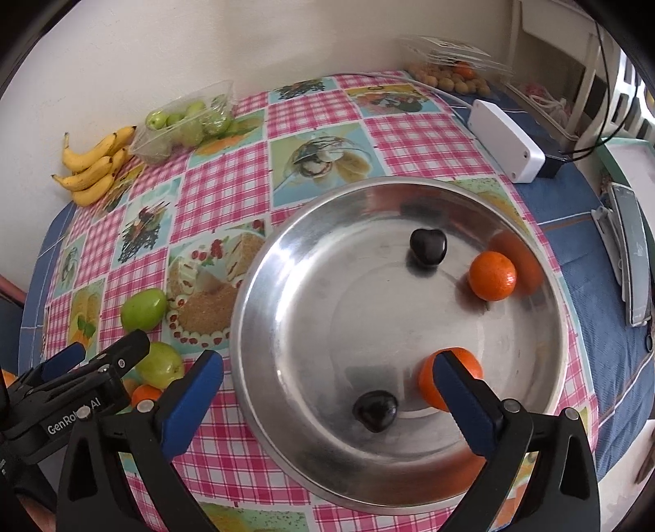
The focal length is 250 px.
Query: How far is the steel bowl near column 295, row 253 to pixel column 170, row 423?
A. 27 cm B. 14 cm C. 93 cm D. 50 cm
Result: B
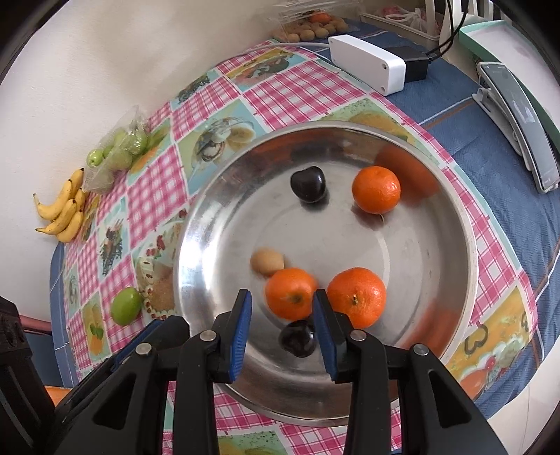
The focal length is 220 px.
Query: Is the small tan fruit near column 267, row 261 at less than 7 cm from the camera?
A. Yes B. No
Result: B
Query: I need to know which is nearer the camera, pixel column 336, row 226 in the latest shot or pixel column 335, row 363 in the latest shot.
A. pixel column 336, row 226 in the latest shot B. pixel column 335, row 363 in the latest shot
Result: B
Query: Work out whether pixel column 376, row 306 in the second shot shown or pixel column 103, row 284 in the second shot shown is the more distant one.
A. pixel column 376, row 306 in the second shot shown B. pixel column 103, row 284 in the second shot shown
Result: B
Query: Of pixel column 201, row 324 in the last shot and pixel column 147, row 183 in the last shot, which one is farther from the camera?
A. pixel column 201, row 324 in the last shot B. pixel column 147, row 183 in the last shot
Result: B
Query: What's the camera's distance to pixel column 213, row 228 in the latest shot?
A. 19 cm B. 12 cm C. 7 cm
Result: A
